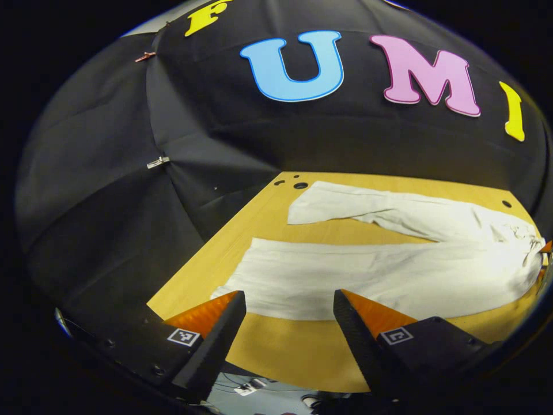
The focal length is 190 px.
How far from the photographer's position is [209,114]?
605 millimetres

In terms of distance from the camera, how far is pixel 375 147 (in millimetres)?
500

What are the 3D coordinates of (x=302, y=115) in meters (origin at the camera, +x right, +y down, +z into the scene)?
(0.076, -0.330, 0.511)

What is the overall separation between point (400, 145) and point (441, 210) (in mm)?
258

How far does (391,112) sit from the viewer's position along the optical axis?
1.250 ft

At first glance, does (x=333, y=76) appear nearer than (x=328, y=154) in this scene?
Yes

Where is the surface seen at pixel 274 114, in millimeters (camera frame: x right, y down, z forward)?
(-12, -347, 540)

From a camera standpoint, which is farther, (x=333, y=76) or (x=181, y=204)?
(x=181, y=204)

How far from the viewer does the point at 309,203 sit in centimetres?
51.9

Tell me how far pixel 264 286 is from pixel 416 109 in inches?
24.73

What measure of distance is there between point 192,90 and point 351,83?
57.5 cm

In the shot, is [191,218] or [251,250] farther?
[191,218]

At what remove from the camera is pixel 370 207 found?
1.436 feet

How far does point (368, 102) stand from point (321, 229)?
0.424 meters

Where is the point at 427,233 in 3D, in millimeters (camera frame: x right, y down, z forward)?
(336, 65, 308)

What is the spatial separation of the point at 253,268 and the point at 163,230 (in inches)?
21.54

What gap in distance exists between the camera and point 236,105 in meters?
0.547

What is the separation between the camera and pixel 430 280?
0.688 feet

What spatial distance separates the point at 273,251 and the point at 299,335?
0.201m

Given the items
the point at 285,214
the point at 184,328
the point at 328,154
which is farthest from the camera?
the point at 328,154

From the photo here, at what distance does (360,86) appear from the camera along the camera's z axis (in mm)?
362

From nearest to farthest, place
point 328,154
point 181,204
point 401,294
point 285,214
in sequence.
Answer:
point 401,294 → point 285,214 → point 328,154 → point 181,204

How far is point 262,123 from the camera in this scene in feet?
1.900
